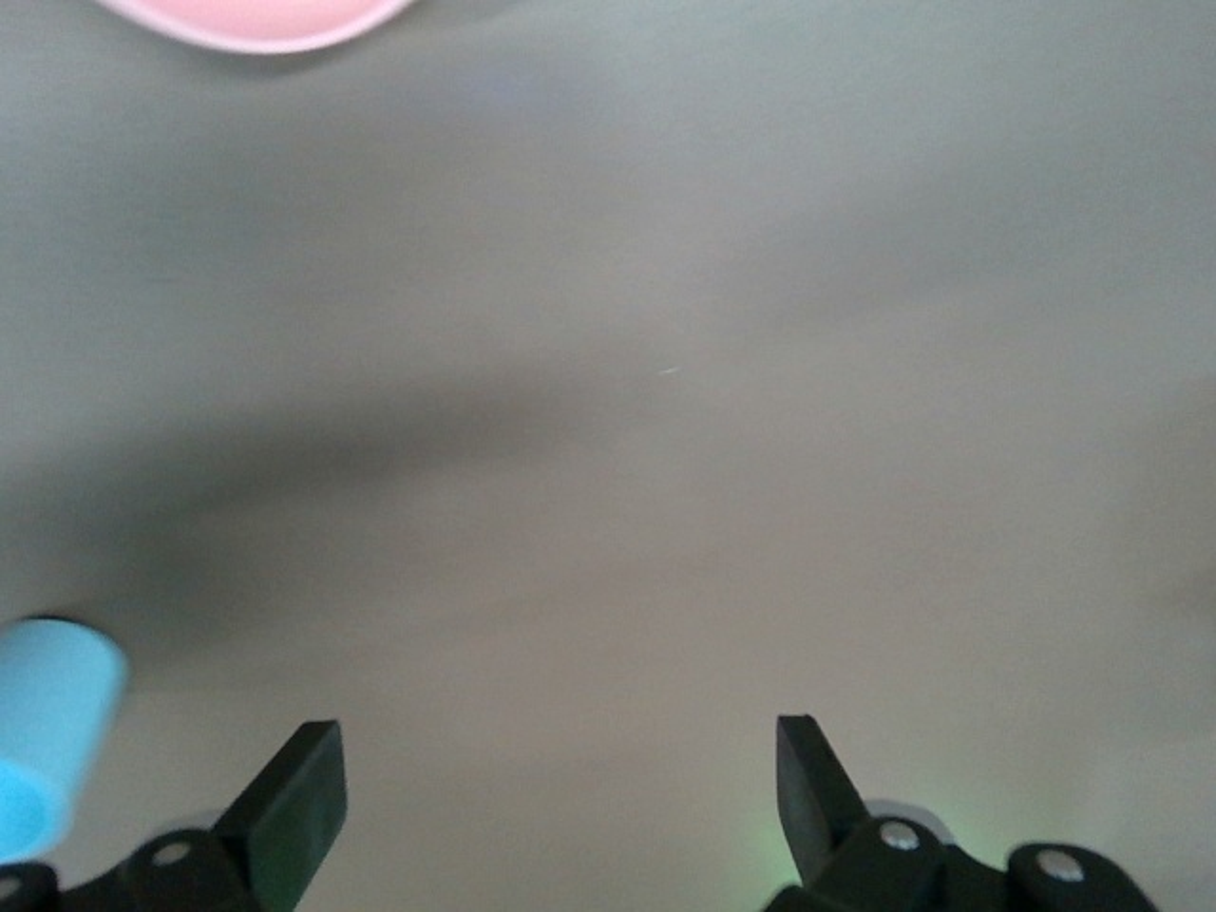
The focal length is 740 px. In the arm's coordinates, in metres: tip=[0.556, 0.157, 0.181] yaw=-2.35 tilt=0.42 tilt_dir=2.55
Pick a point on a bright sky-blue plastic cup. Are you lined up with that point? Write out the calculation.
Bright sky-blue plastic cup: pixel (61, 669)
Going straight down, the gripper lands at: (547, 380)
Gap right in the image ≈ -0.232 m
Gap up in the image ≈ -0.118 m
Image right, in the arm's axes = (cos(yaw), sin(yaw)) = (cos(-2.35), sin(-2.35)) = (-0.703, -0.711)
Image up, in the arm's axes = (-sin(yaw), cos(yaw)) = (0.711, -0.703)
Move = gap right × image right + gap up × image up = -0.232 × (-0.703, -0.711) + (-0.118) × (0.711, -0.703) = (0.079, 0.248) m
Target = tip + move = (0.556, 0.157) + (0.079, 0.248) = (0.635, 0.405) m
Distance to move = √(0.079² + 0.248²) = 0.260 m
Lined up (within 0.02 m)? 0.260 ≥ 0.02, so no
